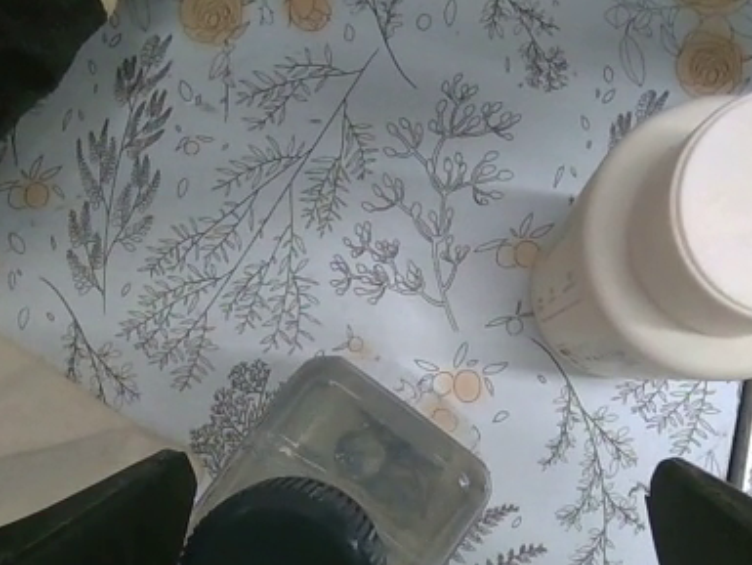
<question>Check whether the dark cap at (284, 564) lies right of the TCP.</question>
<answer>no</answer>
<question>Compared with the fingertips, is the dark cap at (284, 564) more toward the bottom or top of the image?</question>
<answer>bottom</answer>
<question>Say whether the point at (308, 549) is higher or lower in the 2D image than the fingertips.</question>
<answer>lower</answer>
